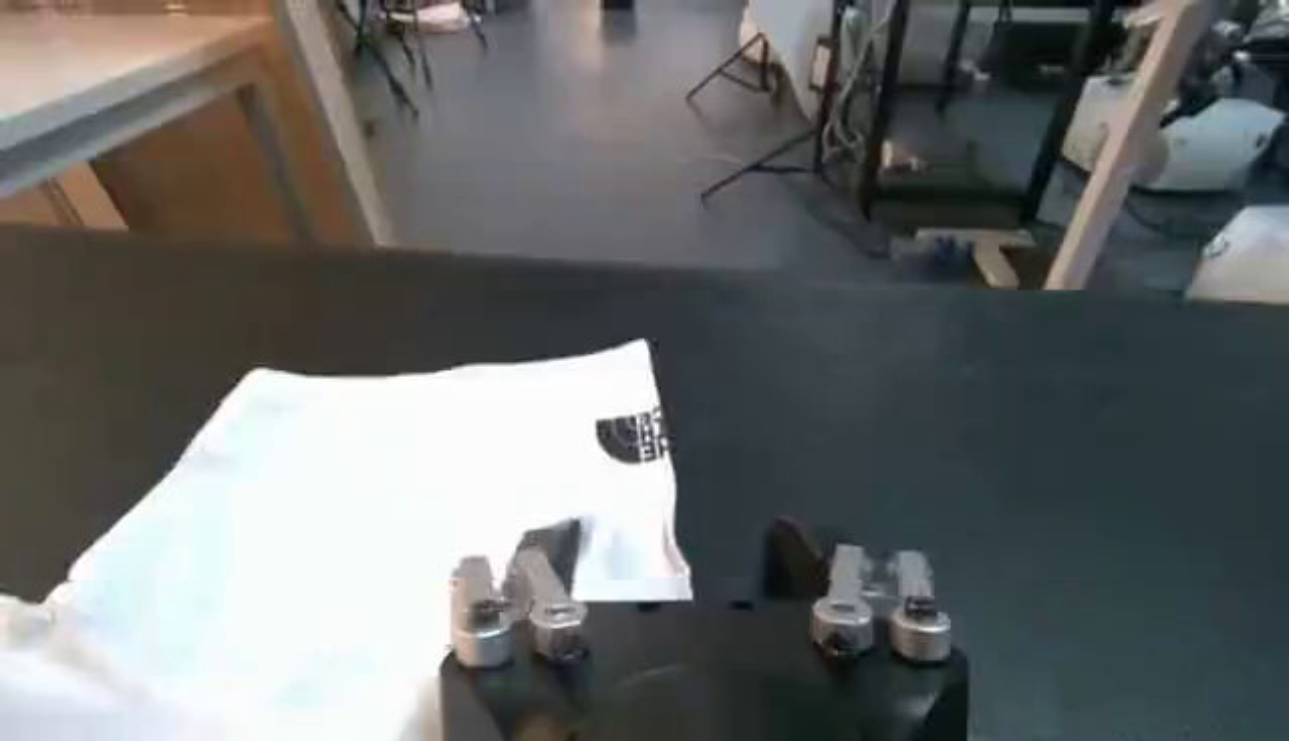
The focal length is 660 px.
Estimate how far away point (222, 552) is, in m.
0.224
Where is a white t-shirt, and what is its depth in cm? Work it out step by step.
Pixel: (345, 524)
Endpoints: (67, 574), (673, 528)
Apparent size = sqrt((673 - 67)**2 + (574 - 528)**2) = 608 px
Real size ~ 20.2 cm
Distance = focal length * real size / apparent size = 660 * 20.2 / 608 = 21.9 cm
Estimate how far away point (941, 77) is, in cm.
306.7
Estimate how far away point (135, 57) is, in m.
0.745
